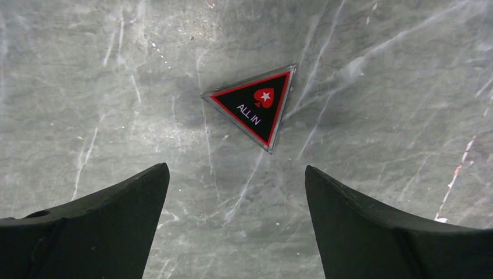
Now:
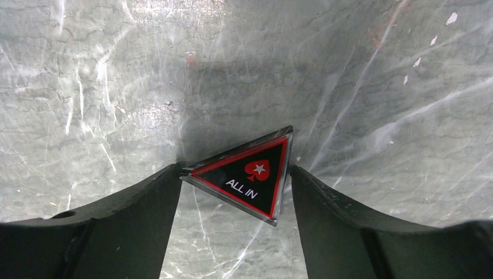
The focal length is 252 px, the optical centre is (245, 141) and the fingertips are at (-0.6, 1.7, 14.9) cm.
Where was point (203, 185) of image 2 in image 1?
[218, 107]
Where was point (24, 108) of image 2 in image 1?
[72, 42]
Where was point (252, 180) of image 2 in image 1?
[258, 107]
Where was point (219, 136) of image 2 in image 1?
[229, 68]
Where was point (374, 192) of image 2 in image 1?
[352, 121]
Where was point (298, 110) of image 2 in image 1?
[290, 45]
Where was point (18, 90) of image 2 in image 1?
[71, 26]
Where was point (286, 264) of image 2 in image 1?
[282, 201]
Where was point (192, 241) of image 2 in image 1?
[200, 176]
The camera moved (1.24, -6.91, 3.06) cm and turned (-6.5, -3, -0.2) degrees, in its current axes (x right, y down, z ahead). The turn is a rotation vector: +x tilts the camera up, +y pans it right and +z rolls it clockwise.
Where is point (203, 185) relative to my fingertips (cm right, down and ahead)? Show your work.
Match in image 1: (218, 107)
Lens distortion: small
Corrected for the turn = (218, 107) rotated by (6.5, 3, 0.2) degrees = (231, 77)
Shift in y = 77 - 185 = -108 px
Pixels from centre = 77 - 141 = -64 px
Depth = (focal length * move down - pixels from centre * move ahead) / shift = (252 * (-6.91) - (-64) * 3.06) / (-108) = (-1741.32 - (-195.84)) / (-108) = -1545.48 / (-108) = 14.3 cm
Right of the camera = (x - centre x) * depth / focal length = (203 - 245) * 14.3 / 252 = -2.4 cm
Down from the camera = (y - centre y) * depth / focal length = (185 - 141) * 14.3 / 252 = 2.5 cm
From the fingertips = (right, down, depth) - fingertips = (-2.4, 2.5, 14.3) - (-0.6, 1.7, 14.9) = (-1.8, 0.8, -0.6) cm
Between the fingers? yes
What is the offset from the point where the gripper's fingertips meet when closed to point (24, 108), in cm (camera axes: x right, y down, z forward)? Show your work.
Match in image 1: (72, 42)
Lens distortion: small
Corrected for the turn = (72, 42) rotated by (6.5, 3, 0.2) degrees = (83, 11)
Shift in y = 11 - 108 = -97 px
Pixels from centre = 11 - 141 = -130 px
Depth = (focal length * move down - pixels from centre * move ahead) / shift = (252 * (-6.91) - (-130) * 3.06) / (-97) = (-1741.32 - (-397.8)) / (-97) = -1343.52 / (-97) = 13.9 cm
Right of the camera ≈ -12.4 cm
Down from the camera ≈ -1.8 cm
From the fingertips = (right, down, depth) - fingertips = (-12.4, -1.8, 13.9) - (-0.6, 1.7, 14.9) = (-11.8, -3.5, -1.0) cm
Between the fingers? no
